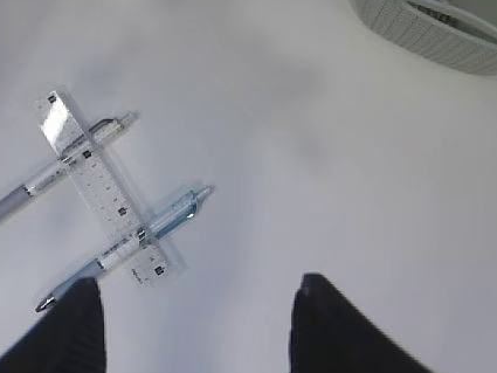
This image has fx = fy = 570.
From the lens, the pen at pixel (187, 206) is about 41.4 cm away.
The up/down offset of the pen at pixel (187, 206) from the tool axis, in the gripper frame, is 12.1 cm down.
